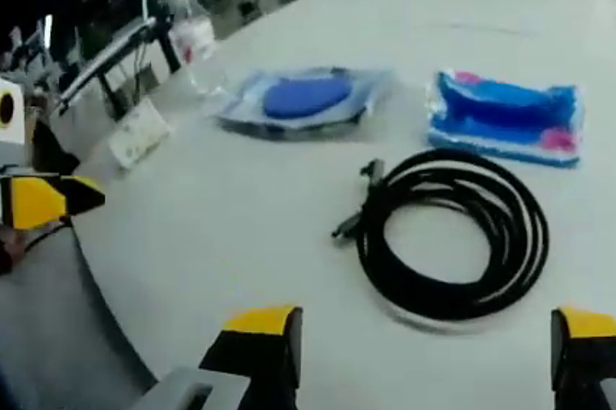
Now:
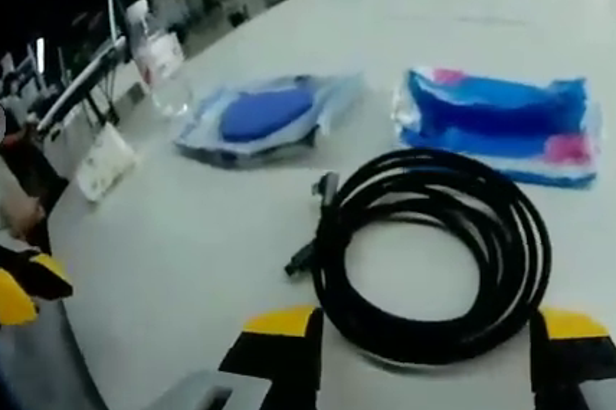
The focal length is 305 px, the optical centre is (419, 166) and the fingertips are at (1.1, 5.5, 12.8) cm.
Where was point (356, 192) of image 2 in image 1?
[398, 177]
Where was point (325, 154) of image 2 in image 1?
[368, 131]
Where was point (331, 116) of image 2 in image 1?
[373, 103]
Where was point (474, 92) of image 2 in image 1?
[490, 93]
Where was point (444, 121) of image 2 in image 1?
[465, 113]
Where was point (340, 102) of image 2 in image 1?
[378, 92]
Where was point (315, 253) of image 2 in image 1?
[360, 224]
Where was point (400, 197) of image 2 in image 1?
[434, 187]
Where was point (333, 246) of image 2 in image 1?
[375, 220]
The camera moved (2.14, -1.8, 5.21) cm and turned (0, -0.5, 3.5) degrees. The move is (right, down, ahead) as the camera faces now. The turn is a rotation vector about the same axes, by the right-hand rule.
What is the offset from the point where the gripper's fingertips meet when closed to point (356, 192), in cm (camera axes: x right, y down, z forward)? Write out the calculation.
Match in image 1: (398, 177)
Lens distortion: small
Without the rotation = (398, 177) rotated by (0, 0.5, -3.5) degrees = (401, 178)
Parallax in x = 401 - 356 = 45 px
Pixels from centre = 401 - 419 = -18 px
Depth = (focal length × move right - pixels from centre × move ahead) / parallax = (305 × 2.14 - (-18) × 5.21) / 45 = (652.7 - (-93.78)) / 45 = 746.48 / 45 = 16.6 cm
Right of the camera = (x - centre x) × depth / focal length = (356 - 419) × 16.6 / 305 = -3.4 cm
Down from the camera = (y - centre y) × depth / focal length = (192 - 166) × 16.6 / 305 = 1.4 cm
Offset = (right, down, depth) - fingertips = (-3.4, 1.4, 16.6) - (1.1, 5.5, 12.8) = (-4.5, -4.1, 3.8) cm
Between the fingers? no
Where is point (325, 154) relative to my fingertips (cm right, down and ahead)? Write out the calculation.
Match in image 1: (368, 131)
Lens distortion: small
Without the rotation = (368, 131) rotated by (0, 0.5, -3.5) degrees = (369, 134)
Parallax in x = 369 - 325 = 44 px
Pixels from centre = 369 - 419 = -50 px
Depth = (focal length × move right - pixels from centre × move ahead) / parallax = (305 × 2.14 - (-50) × 5.21) / 44 = (652.7 - (-260.5)) / 44 = 913.2 / 44 = 20.8 cm
Right of the camera ≈ -6.6 cm
Down from the camera ≈ -0.8 cm
Offset = (right, down, depth) - fingertips = (-6.6, -0.8, 20.8) - (1.1, 5.5, 12.8) = (-7.7, -6.3, 8.0) cm
Between the fingers? no
